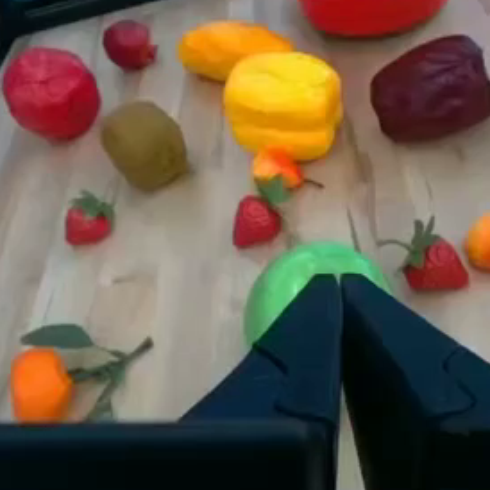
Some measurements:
### To drag a cursor across this photo from the maroon fruit seen at <433, 92> to the green apple, which way would you move the mouse, right or left?
Left.

### Scrolling through this picture from its upper end, which of the green apple or the small orange fruit seen at <40, 380> do you come across first?
The green apple.

### If the camera panned right, would the green apple's distance from the centre of the view grow?
No.

### Turn the image a quarter turn counterclockwise. Which of the small orange fruit seen at <40, 380> or the maroon fruit seen at <433, 92> would then be further right?
The small orange fruit.

### If the maroon fruit seen at <433, 92> and the small orange fruit seen at <40, 380> swapped places, which one would move leftward in the picture, the maroon fruit seen at <433, 92> or the small orange fruit seen at <40, 380>?
The maroon fruit.

